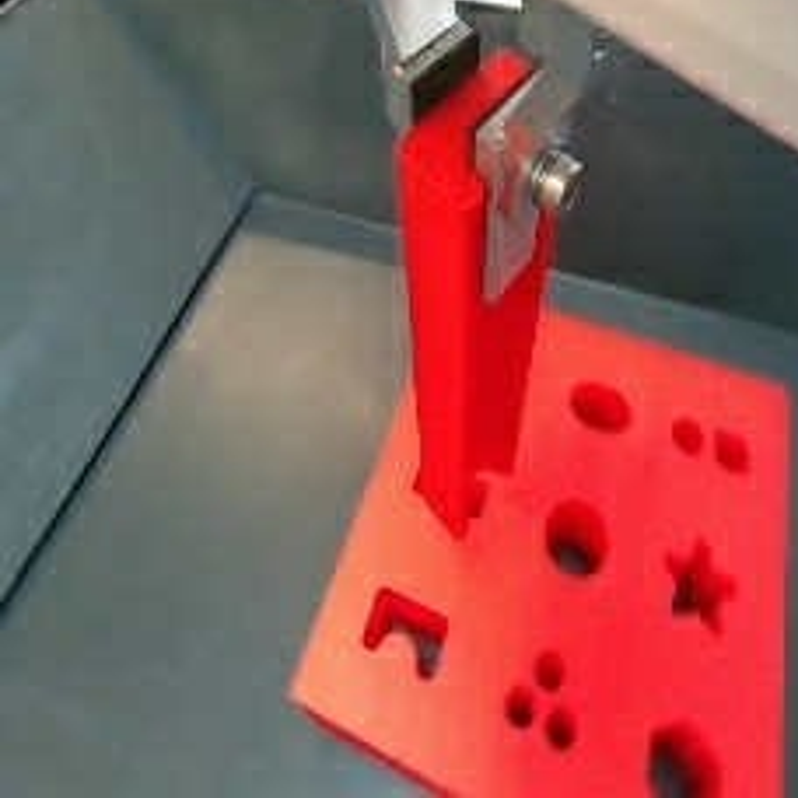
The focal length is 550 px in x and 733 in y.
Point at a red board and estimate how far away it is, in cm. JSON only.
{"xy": [656, 477], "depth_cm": 32.1}
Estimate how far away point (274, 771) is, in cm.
30.7
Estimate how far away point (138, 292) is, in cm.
44.6
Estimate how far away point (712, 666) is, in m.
0.27
